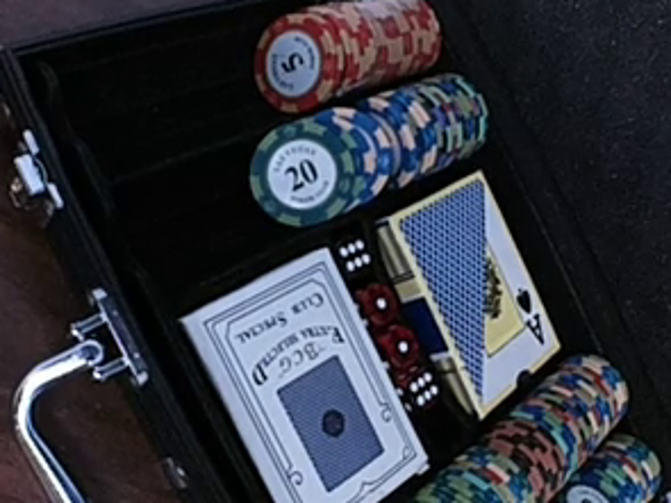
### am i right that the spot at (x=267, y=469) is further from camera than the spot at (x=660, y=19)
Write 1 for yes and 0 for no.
0

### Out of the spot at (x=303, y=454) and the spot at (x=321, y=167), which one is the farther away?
spot at (x=321, y=167)

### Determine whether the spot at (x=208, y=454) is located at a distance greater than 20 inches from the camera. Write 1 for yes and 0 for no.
0

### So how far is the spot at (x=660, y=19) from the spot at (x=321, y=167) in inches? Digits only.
6.0

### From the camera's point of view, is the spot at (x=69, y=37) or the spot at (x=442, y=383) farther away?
spot at (x=442, y=383)

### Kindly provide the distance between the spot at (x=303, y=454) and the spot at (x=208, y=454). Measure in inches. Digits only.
1.5

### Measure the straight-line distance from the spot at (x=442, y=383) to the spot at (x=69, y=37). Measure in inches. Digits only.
7.6

